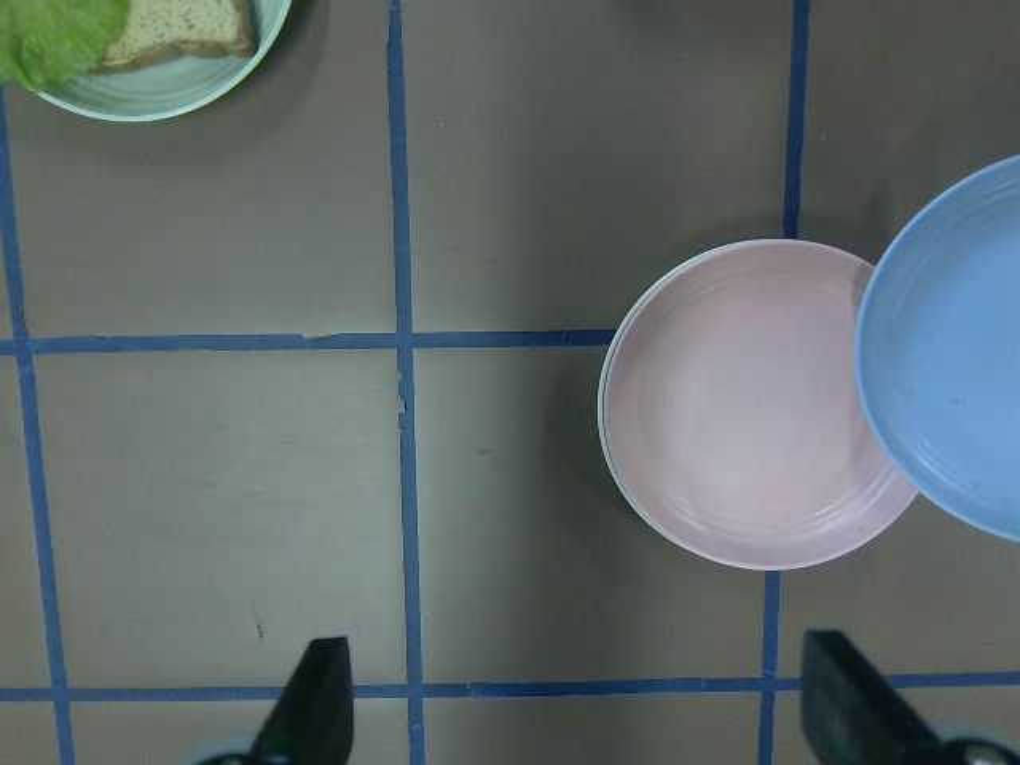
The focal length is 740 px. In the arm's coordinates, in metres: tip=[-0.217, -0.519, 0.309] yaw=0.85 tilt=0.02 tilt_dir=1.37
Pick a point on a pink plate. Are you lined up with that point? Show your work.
Pink plate: at (741, 447)
Spot straight below the gripper: (529, 422)
Error right in the picture ≈ 0.135 m
Error up in the picture ≈ -0.017 m
Picture right, in the arm's axes = (cos(yaw), sin(yaw)) = (cos(0.85), sin(0.85)) = (0.660, 0.751)
Picture up, in the arm's axes = (-sin(yaw), cos(yaw)) = (-0.751, 0.660)
Move = error right · picture right + error up · picture up = 0.135 · (0.660, 0.751) + (-0.017) · (-0.751, 0.660) = (0.102, 0.090) m
Target = tip + move = (-0.217, -0.519) + (0.102, 0.090) = (-0.115, -0.429) m
Length of the move = √(0.102² + 0.090²) = 0.136 m
Lined up (within 0.02 m)? 0.136 ≥ 0.02, so no
